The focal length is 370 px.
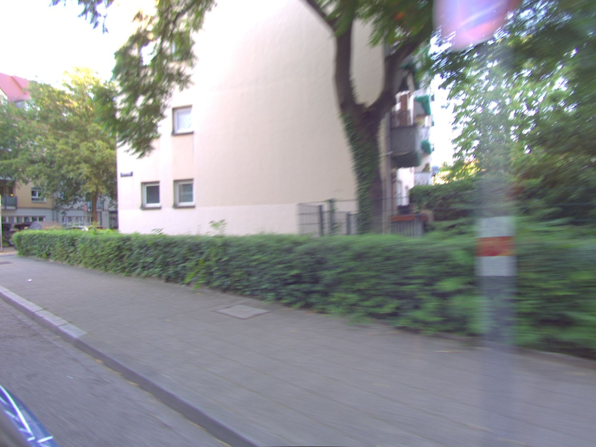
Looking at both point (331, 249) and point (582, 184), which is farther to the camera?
point (582, 184)

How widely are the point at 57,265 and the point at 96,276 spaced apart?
5.16m

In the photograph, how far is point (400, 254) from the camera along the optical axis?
461cm

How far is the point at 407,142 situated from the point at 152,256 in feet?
26.8

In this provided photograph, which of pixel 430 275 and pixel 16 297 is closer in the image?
pixel 430 275

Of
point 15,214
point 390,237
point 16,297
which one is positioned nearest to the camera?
point 390,237

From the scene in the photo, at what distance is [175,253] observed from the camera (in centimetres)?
833

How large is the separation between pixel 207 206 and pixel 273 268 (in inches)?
341

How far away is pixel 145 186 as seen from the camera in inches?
603

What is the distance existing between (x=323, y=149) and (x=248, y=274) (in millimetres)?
6912

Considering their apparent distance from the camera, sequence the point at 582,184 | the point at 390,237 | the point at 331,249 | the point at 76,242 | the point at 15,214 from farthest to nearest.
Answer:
1. the point at 15,214
2. the point at 76,242
3. the point at 582,184
4. the point at 331,249
5. the point at 390,237

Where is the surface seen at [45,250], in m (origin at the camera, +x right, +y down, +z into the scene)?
(-10.42, 1.07, 15.71)

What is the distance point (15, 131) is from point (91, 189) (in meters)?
11.9

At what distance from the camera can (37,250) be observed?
16073 millimetres

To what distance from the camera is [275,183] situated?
1303 centimetres

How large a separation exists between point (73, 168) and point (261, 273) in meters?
24.1

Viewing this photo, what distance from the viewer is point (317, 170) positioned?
12.5m

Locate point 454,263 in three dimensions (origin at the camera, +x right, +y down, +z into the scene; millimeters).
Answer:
(1771, 435, 4162)

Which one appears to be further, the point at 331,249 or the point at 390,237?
the point at 331,249

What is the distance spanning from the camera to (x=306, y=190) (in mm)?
12616

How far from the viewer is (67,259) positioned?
1403 centimetres

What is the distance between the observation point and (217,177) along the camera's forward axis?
13.9m

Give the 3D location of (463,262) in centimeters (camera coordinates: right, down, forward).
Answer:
(183, 42, 406)
